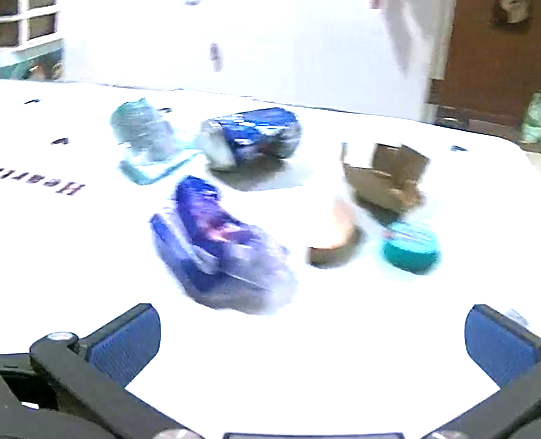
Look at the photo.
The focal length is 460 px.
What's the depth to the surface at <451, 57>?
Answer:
around 2881mm
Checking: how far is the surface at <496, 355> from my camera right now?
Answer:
around 109mm
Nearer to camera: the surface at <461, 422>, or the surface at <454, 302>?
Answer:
the surface at <461, 422>
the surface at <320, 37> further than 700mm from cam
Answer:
yes
